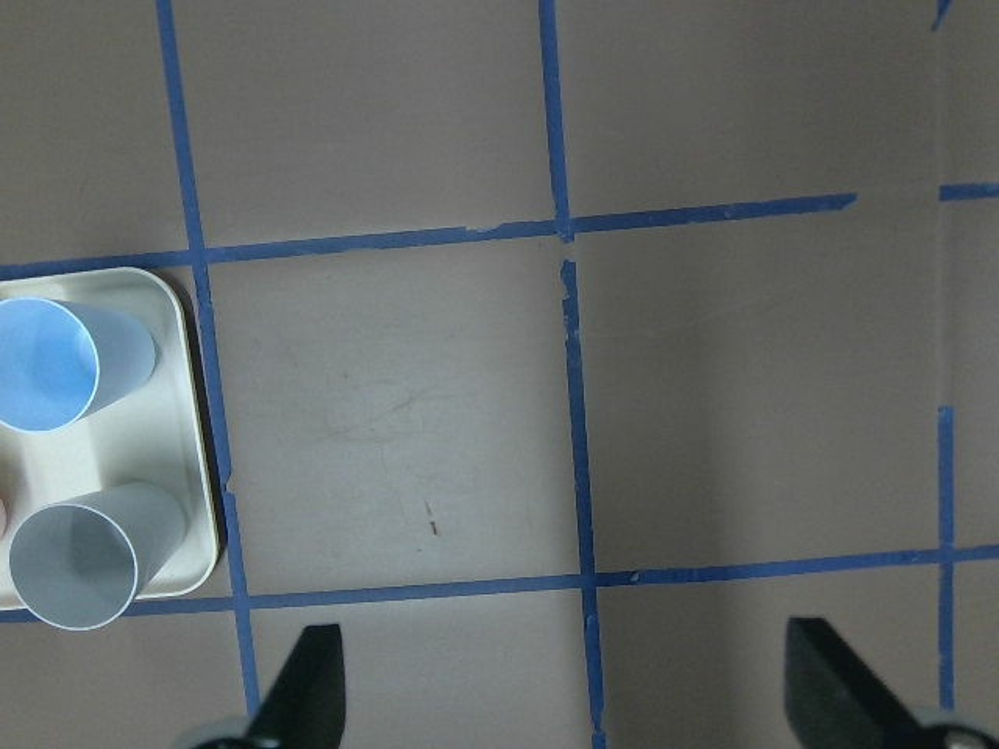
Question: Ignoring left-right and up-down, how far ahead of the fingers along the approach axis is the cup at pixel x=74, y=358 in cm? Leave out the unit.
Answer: 32.1

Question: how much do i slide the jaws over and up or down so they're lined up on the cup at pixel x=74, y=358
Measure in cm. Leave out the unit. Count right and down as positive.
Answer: -29.9, -3.4

